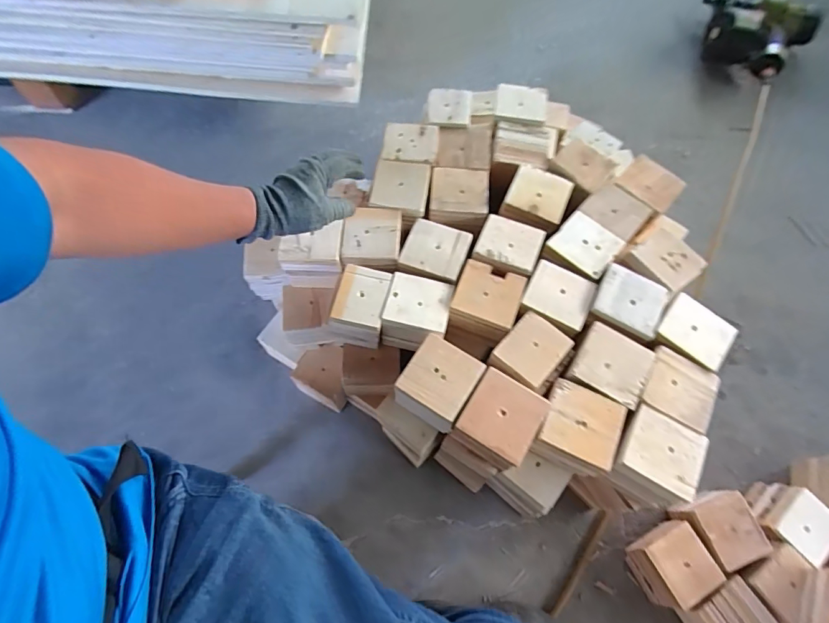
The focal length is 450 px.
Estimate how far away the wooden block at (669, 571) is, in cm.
71.9
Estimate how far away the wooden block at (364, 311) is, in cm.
68.1
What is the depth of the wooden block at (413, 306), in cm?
67.7
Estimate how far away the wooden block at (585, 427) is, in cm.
58.4
